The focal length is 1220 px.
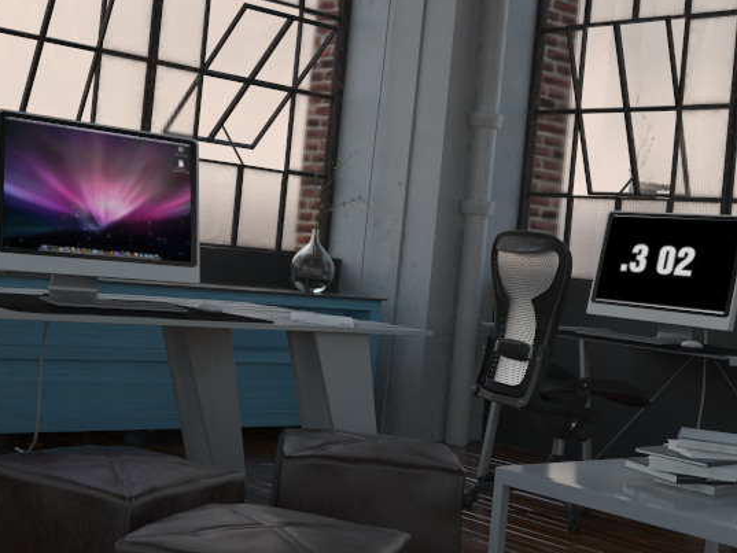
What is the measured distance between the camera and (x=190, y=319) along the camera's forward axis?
349 cm

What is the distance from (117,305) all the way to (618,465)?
147 cm

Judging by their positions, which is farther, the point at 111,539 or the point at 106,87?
the point at 106,87

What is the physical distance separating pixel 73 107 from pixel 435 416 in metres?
2.42

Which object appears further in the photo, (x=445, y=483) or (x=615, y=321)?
(x=615, y=321)

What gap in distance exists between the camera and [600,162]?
648cm

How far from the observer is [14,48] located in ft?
18.2

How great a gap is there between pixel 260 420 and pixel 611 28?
8.66 ft

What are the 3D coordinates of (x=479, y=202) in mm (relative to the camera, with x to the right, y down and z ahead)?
(572, -383, 6290)

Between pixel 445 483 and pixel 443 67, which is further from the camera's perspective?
pixel 443 67

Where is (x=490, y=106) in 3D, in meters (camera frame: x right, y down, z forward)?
(0.63, -0.88, 6.31)

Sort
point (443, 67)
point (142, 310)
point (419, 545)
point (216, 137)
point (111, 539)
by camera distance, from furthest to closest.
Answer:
point (216, 137) > point (443, 67) > point (142, 310) > point (419, 545) > point (111, 539)

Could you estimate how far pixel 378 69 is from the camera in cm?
666

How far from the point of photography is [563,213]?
257 inches

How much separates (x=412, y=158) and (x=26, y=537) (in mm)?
4165

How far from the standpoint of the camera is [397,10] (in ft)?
21.6

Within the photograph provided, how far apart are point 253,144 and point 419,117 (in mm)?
1041

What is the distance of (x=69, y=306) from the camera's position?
136 inches

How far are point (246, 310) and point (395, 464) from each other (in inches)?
53.1

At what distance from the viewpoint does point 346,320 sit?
4.02 meters

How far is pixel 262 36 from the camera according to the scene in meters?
6.23

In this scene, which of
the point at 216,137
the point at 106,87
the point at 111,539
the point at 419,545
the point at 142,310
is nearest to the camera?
the point at 111,539

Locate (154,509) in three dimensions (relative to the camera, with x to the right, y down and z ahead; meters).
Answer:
(-0.44, 0.48, 2.51)
